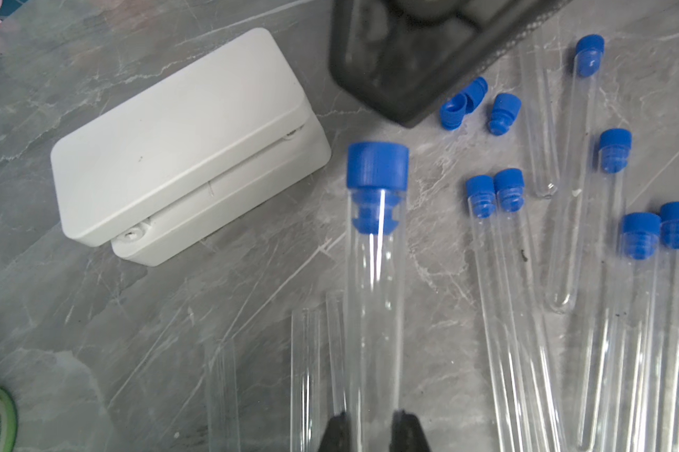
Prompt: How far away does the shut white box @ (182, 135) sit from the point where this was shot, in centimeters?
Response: approx. 18.7 centimeters

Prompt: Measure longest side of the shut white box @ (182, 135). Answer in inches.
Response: approx. 5.5 inches

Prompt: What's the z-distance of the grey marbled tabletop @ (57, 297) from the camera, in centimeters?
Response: approx. 23.1 centimeters

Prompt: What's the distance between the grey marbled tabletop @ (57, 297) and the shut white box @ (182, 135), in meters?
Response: approx. 0.146 meters

